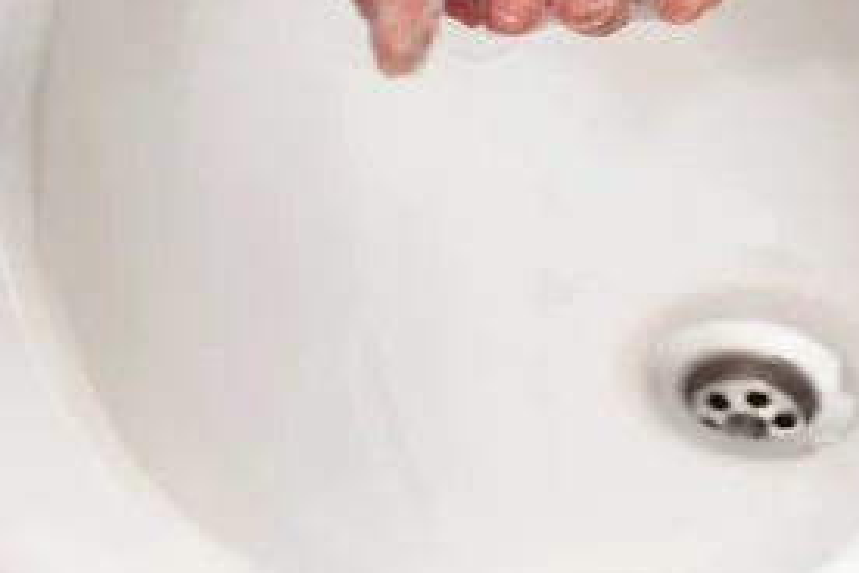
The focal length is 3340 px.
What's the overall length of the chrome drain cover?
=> 63 mm
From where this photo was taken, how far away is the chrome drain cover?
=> 1020 mm
